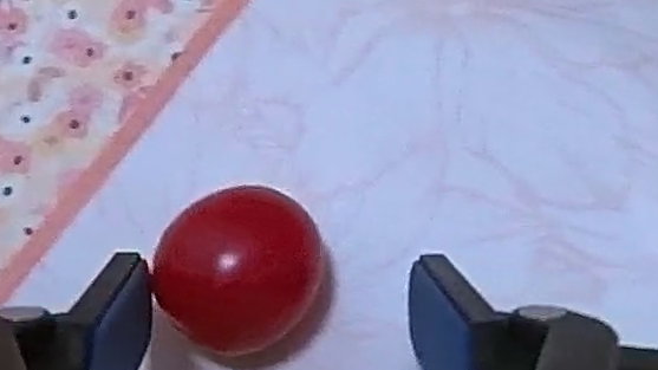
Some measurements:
Can I get the width of the cherry tomato @ (241, 264), in inches?
=> 1.1
